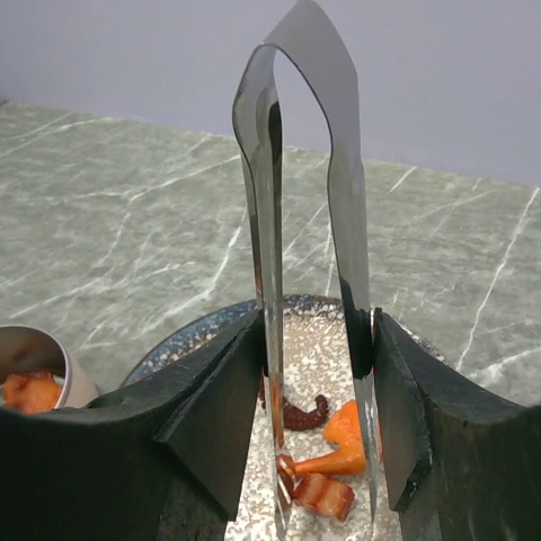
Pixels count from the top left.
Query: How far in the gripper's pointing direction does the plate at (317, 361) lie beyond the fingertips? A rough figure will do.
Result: Looks like 9 cm.
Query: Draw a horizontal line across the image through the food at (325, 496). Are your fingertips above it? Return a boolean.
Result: True.
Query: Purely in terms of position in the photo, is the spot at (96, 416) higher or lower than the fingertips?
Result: In the photo, the spot at (96, 416) appears lower than the fingertips.
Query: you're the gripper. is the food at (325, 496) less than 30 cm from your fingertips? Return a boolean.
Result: true
